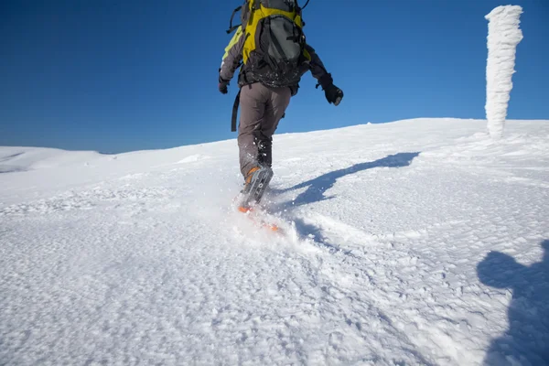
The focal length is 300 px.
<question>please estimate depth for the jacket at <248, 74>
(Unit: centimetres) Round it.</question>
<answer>234 cm</answer>
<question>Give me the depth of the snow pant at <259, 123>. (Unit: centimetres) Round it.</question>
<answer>247 cm</answer>
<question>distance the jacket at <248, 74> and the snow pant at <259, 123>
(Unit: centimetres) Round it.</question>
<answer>39 cm</answer>
